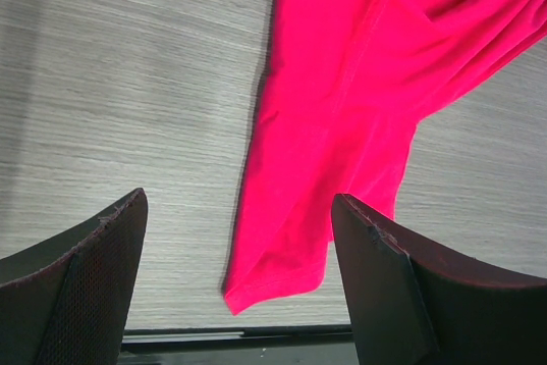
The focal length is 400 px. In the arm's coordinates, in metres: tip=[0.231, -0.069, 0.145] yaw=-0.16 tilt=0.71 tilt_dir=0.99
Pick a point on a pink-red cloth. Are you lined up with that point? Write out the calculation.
Pink-red cloth: at (407, 1)
Where the gripper would land, going straight down: (177, 130)
Offset right in the picture ≈ 0.175 m
Offset up in the picture ≈ 0.090 m
Picture right, in the arm's axes = (cos(yaw), sin(yaw)) = (cos(-0.16), sin(-0.16)) = (0.987, -0.159)
Picture up, in the arm's axes = (-sin(yaw), cos(yaw)) = (0.159, 0.987)
Move = offset right · picture right + offset up · picture up = 0.175 · (0.987, -0.159) + 0.090 · (0.159, 0.987) = (0.187, 0.061) m
Target = tip + move = (0.231, -0.069) + (0.187, 0.061) = (0.418, -0.008) m
Length of the move = √(0.187² + 0.061²) = 0.197 m
Lined up (within 0.02 m)? 0.197 ≥ 0.02, so no
